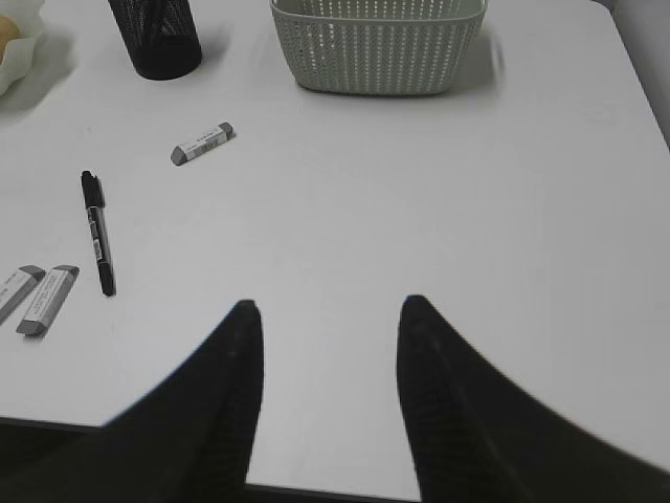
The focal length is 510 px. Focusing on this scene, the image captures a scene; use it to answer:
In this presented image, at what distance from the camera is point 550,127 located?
50.2cm

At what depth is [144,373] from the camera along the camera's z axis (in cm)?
35.4

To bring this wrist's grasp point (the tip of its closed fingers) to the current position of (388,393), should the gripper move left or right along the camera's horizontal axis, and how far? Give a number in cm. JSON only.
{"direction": "right", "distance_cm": 3.5}

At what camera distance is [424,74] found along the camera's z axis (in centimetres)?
51.5

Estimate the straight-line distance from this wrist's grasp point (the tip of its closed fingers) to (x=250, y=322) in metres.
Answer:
0.025

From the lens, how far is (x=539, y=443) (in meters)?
0.067

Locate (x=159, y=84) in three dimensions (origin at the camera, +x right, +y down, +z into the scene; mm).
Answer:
(-195, -162, 567)

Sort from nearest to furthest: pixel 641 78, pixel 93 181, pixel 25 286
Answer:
pixel 25 286, pixel 93 181, pixel 641 78

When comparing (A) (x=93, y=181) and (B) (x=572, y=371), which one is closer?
(B) (x=572, y=371)

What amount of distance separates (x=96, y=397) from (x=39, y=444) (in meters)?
0.042

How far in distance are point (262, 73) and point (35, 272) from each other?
12.16 inches

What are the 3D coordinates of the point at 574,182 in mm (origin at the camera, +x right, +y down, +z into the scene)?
(208, -43, 454)

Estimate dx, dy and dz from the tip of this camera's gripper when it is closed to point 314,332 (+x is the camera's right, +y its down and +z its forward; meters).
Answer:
(-0.015, 0.047, 0.247)

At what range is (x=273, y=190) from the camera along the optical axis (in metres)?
0.459

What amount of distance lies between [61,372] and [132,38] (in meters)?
0.353

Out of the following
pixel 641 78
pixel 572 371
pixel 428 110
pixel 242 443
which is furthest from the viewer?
pixel 641 78

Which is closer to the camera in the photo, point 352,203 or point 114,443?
point 114,443

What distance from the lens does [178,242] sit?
424 mm

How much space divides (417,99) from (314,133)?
0.118 m

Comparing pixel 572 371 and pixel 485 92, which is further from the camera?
pixel 485 92

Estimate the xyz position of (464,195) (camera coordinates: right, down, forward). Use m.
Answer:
(0.111, -0.032, 0.448)

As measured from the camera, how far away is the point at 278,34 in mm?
510

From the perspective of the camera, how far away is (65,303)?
1.279 feet

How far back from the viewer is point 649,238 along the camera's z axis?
1.352ft

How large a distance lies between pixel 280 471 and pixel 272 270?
146 millimetres

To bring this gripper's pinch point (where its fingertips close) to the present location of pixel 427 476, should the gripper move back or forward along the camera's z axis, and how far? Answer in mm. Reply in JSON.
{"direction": "back", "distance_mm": 25}

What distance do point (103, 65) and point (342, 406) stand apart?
47.9 centimetres
